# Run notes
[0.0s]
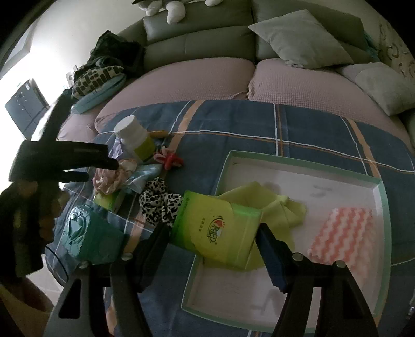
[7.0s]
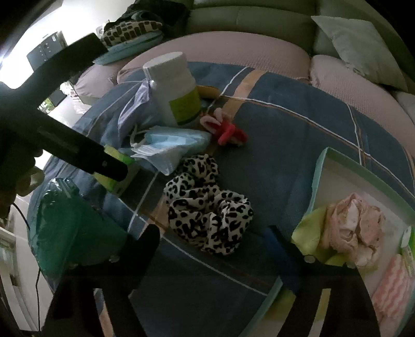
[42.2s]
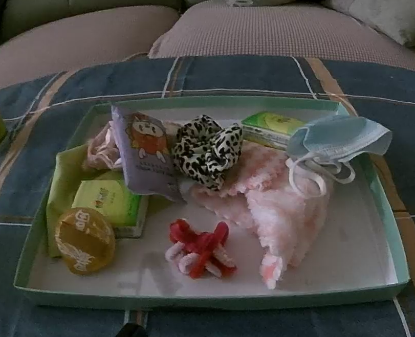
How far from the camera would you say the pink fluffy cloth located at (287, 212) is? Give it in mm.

201 millimeters.

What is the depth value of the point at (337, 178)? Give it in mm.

249 millimeters.

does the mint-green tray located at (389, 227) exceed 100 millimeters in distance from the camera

Yep.

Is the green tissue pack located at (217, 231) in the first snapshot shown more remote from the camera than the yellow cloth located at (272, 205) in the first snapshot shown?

Nope.

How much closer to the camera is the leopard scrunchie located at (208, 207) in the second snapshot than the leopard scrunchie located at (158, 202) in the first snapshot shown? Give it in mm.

95 millimeters.

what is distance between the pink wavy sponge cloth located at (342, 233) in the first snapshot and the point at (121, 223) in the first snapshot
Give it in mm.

336 millimeters.

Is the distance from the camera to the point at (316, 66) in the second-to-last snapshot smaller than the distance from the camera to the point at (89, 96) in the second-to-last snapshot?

Yep.

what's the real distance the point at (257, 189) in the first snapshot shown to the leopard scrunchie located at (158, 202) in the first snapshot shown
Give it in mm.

145 millimeters.

